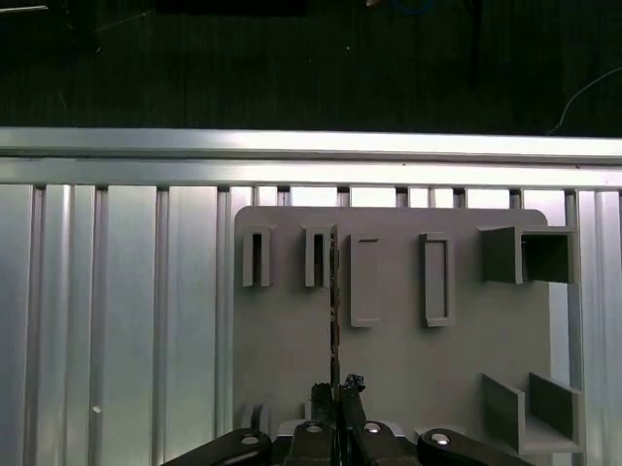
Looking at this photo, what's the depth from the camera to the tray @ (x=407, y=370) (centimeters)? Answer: 24.7
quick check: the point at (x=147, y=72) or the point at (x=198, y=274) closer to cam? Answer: point at (x=198, y=274)
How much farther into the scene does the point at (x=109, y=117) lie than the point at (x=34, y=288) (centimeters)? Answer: 80.7
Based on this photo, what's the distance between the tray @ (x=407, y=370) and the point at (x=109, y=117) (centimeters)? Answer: 109.4
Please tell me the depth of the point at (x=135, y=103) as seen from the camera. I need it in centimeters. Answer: 105.5
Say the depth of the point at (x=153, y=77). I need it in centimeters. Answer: 106.0
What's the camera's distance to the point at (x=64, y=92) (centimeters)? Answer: 104.8
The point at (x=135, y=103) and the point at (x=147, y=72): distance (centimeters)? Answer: 9.3
